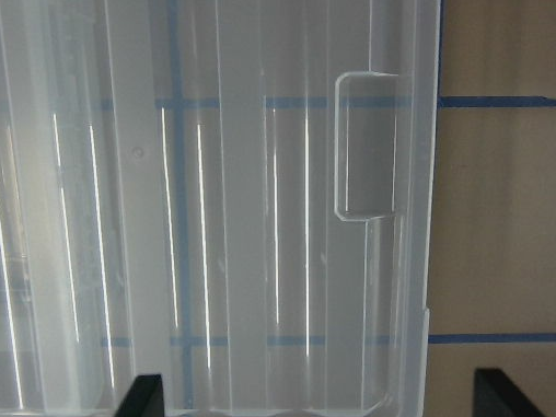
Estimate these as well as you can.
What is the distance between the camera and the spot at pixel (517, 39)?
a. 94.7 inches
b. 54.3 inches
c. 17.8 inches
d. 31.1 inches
c.
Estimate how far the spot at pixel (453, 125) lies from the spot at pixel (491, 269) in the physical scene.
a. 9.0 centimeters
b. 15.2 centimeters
b.
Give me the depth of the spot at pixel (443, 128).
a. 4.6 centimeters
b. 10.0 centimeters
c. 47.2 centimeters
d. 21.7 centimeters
c.
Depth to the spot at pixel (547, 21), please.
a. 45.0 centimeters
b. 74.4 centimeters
a.
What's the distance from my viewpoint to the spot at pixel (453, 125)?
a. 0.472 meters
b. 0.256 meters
a.
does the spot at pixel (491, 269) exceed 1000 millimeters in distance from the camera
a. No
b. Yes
a.
